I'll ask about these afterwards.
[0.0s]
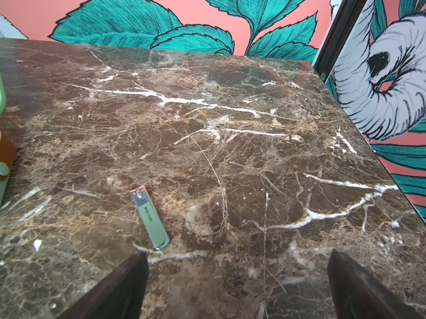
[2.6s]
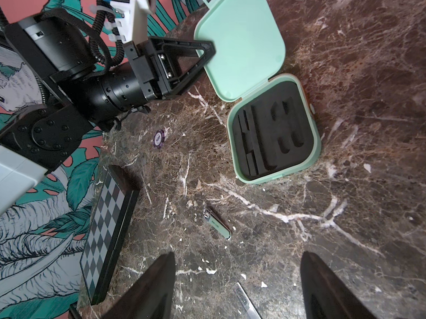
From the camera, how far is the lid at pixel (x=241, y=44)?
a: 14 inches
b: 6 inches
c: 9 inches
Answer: c
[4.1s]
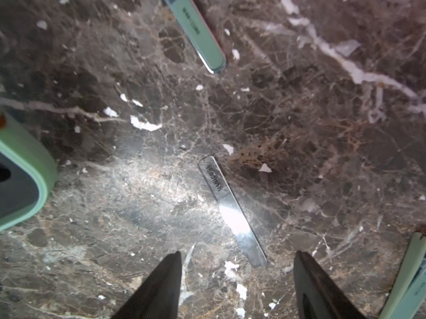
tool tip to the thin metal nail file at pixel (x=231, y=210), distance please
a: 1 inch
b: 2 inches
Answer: b
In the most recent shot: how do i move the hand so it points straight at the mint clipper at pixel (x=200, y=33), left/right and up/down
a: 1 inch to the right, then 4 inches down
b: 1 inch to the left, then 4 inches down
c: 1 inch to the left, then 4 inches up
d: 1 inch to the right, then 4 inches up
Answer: c
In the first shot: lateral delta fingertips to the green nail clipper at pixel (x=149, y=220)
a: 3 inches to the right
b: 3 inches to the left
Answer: b
